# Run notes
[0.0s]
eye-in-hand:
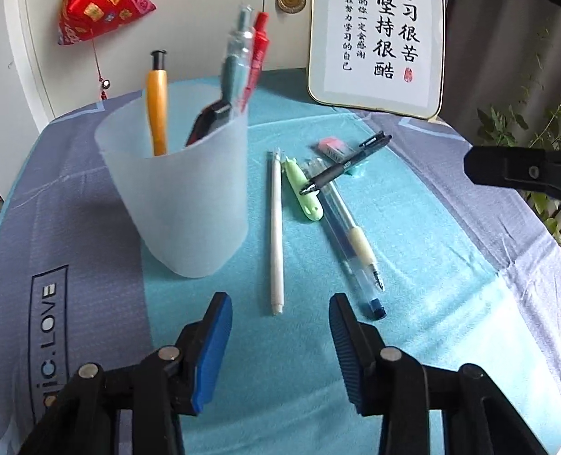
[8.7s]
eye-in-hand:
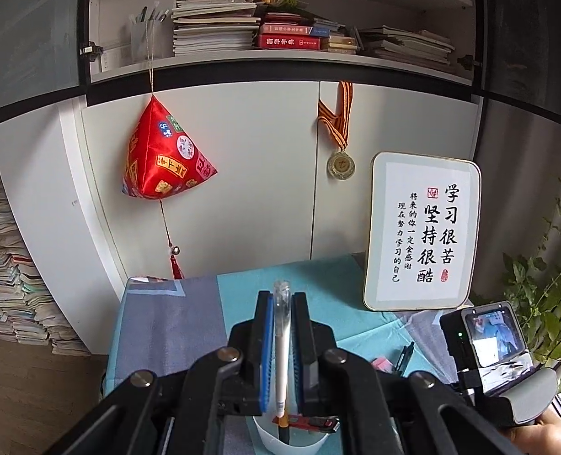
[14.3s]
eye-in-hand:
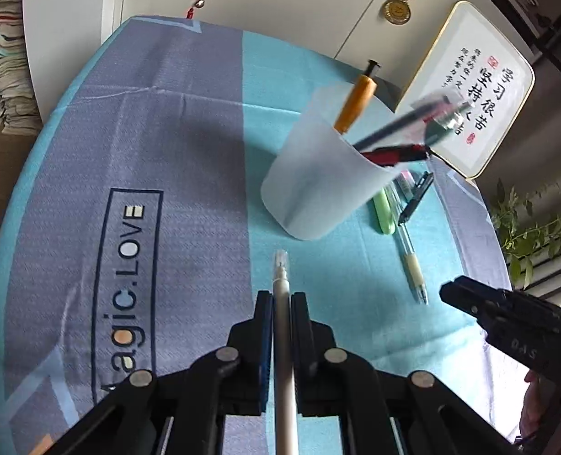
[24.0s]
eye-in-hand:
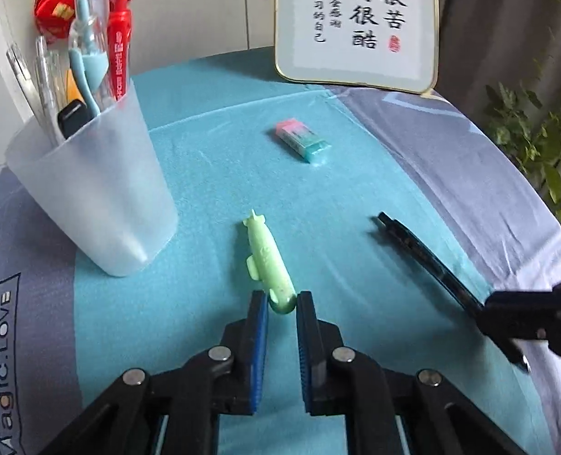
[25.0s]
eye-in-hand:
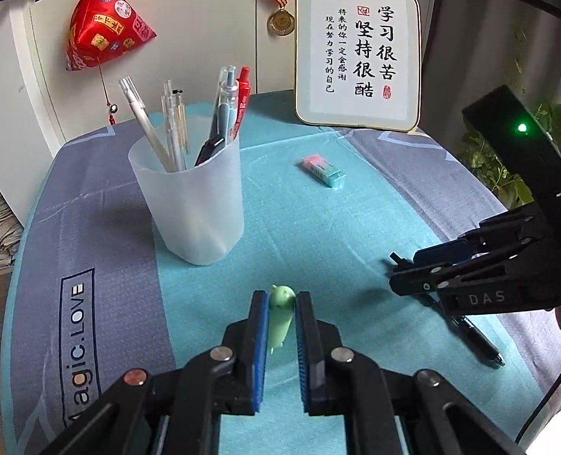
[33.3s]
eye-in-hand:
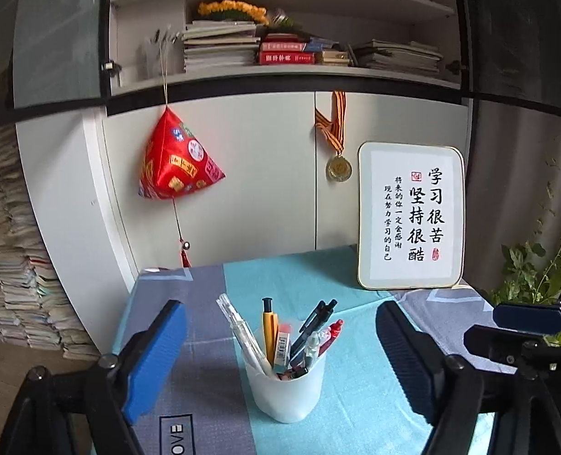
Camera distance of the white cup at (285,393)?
20.7 cm.
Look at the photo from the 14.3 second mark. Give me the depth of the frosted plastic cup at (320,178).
15.4 cm.
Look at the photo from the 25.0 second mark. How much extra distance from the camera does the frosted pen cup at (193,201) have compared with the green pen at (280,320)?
4.0 cm.
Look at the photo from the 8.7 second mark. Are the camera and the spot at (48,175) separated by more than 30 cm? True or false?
True.
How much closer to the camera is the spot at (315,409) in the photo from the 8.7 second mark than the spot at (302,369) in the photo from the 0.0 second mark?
7.0 cm.
